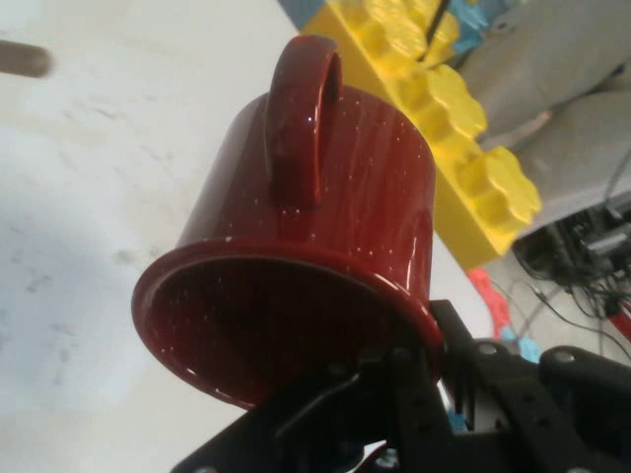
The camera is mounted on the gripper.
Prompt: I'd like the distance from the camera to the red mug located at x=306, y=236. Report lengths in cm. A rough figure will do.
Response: It's 14 centimeters away.

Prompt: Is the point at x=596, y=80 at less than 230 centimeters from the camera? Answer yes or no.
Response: Yes

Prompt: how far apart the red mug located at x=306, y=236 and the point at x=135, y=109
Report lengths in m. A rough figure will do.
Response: About 0.31 meters apart.

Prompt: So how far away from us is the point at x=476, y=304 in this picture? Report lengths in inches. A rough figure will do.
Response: About 23 inches.

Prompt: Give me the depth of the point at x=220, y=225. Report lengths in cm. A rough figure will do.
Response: Depth: 15 centimeters.

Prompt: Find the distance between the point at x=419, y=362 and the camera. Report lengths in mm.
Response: 136 millimeters or so.

